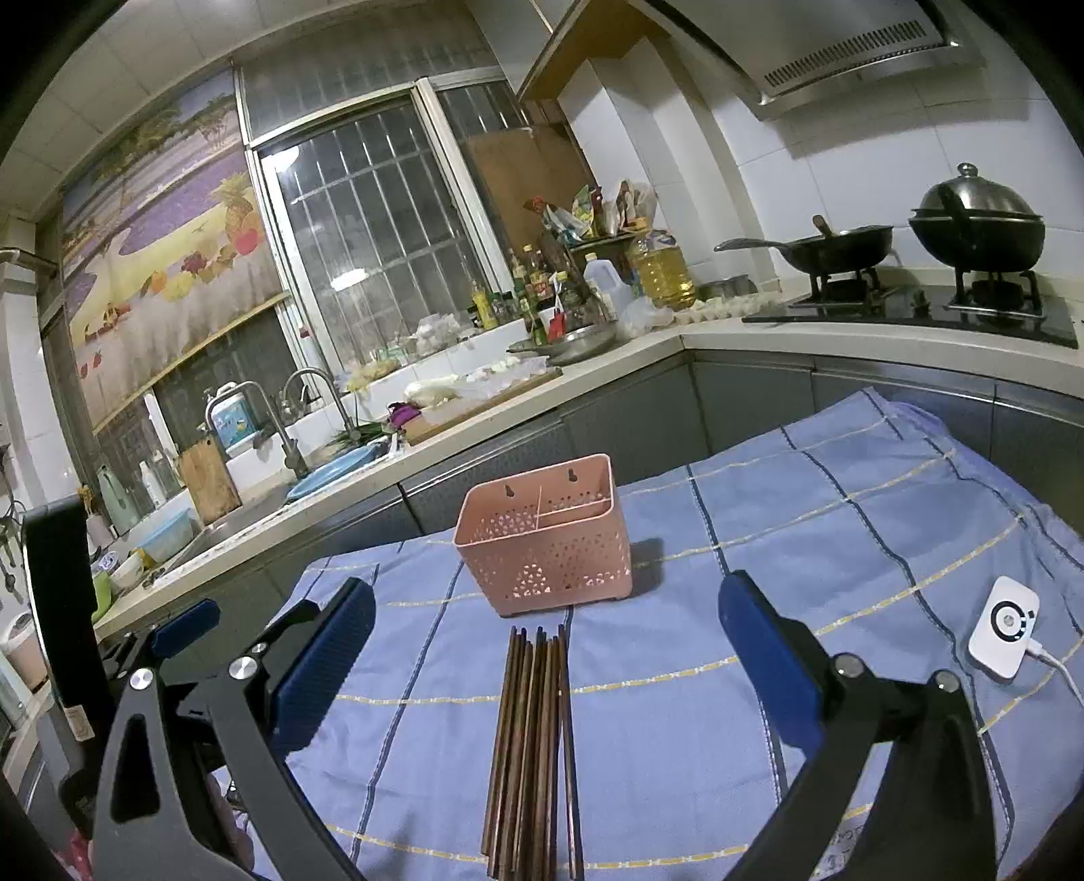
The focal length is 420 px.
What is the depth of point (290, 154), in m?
1.08
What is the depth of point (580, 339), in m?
1.07
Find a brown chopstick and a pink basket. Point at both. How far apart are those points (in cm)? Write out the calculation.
Brown chopstick: at (562, 634), depth: about 37.8 cm
Pink basket: at (543, 539), depth: about 37.8 cm
Offset in the image plane: about 9.7 cm
Depth offset = 37.8 - 37.8 = 0.0 cm
Straight-line distance = sqrt(offset in the image plane^2 + depth offset^2) = sqrt(9.7^2 + 0.0^2) = 9.7 cm
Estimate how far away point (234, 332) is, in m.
1.11
